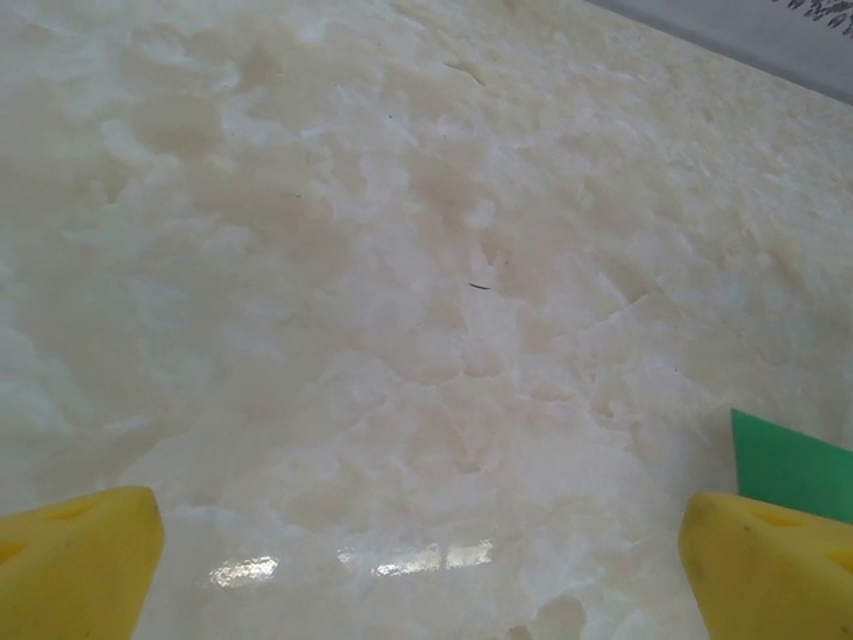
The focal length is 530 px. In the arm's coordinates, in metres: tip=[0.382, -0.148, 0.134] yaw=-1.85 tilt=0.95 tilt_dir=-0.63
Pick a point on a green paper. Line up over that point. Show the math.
Green paper: pixel (792, 470)
Spot straight below the gripper: (278, 534)
Error right in the image ≈ 0.298 m
Error up in the image ≈ 0.042 m
Image right, in the arm's axes = (cos(yaw), sin(yaw)) = (cos(-1.85), sin(-1.85)) = (-0.276, -0.961)
Image up, in the arm's axes = (-sin(yaw), cos(yaw)) = (0.961, -0.276)
Move = error right × image right + error up × image up = 0.298 × (-0.276, -0.961) + 0.042 × (0.961, -0.276) = (-0.042, -0.298) m
New position = tip + move = (0.382, -0.148) + (-0.042, -0.298) = (0.340, -0.446) m
Distance to move = √((-0.042)² + (-0.298)²) = 0.301 m
Lined up already (within 0.02 m)? 0.301 ≥ 0.02, so no
